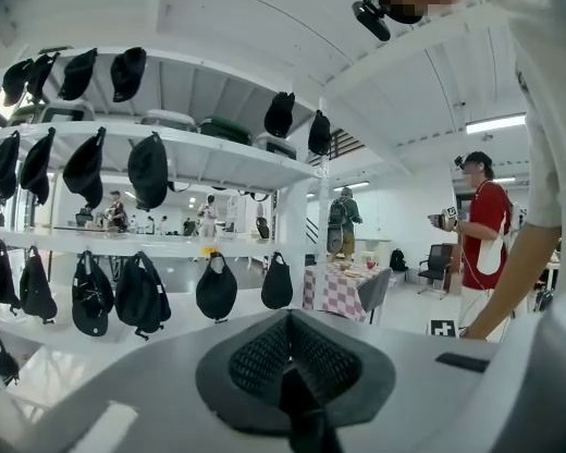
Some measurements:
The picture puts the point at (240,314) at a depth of 82.6 cm.
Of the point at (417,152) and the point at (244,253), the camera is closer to the point at (244,253).
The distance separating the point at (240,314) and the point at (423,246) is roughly 408.6 cm.
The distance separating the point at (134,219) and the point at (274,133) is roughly 492.8 cm.
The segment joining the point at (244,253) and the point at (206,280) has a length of 18.2 cm.
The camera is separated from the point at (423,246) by 303.4 cm.
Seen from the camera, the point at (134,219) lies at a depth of 360.2 cm.
